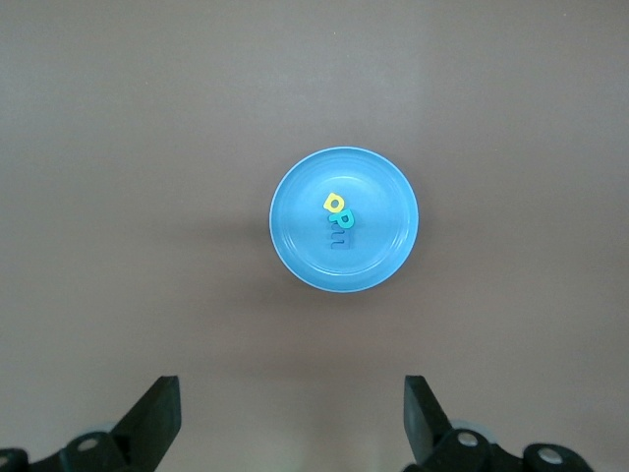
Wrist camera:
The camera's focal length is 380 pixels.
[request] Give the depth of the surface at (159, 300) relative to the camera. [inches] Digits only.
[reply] 21.9
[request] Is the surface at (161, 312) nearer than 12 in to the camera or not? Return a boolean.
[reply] False
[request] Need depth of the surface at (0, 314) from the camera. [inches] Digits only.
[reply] 22.1
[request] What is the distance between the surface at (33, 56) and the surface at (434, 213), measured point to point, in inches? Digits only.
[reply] 22.0
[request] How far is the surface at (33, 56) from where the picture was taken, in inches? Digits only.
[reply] 18.8
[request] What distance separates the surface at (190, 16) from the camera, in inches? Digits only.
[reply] 18.4
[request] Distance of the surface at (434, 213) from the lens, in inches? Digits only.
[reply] 20.7
